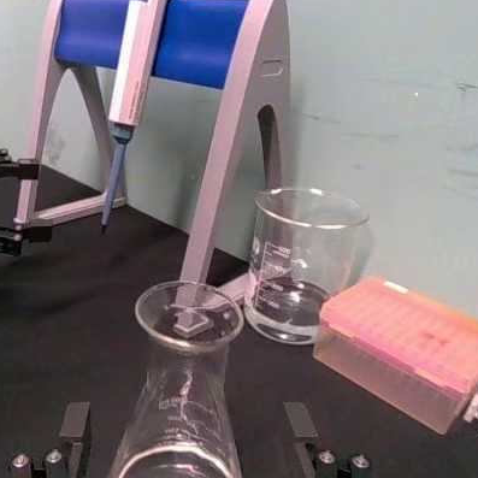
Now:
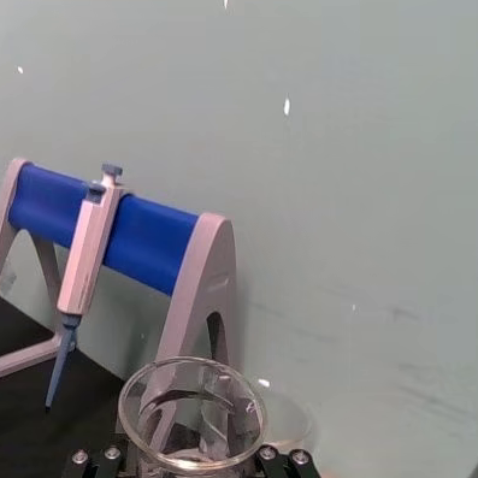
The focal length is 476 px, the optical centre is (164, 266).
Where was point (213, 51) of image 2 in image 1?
out of view
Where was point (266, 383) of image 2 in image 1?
[317, 191]
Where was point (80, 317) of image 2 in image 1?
[131, 129]
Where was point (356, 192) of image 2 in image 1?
out of view
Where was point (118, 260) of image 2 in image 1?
[168, 66]
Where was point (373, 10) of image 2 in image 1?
out of view
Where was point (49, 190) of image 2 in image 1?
[94, 13]
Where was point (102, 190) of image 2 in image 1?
out of view
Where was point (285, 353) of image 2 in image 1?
[340, 161]
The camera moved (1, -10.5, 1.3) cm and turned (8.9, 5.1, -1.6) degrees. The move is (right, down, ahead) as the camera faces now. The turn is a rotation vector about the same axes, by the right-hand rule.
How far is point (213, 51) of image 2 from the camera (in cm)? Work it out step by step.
Same point in image 1: out of view, so can't triangulate
Depth by eye ≈ 44.2 cm
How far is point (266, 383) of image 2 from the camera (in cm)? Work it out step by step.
Same point in image 1: (317, 191)
Lens distortion: small
Corrected for the turn = (317, 191) rotated by (-8.9, -5.1, 1.6) degrees = (271, 270)
Parallax in y = 270 - 383 = -113 px
Pixels from centre = 270 - 266 = 4 px
Depth = (focal length · move down - pixels from centre · move ahead) / parallax = (476 · (-10.5) - 4 · 1.3) / (-113) = (-4998 - 5.2) / (-113) = -5003.2 / (-113) = 44.3 cm
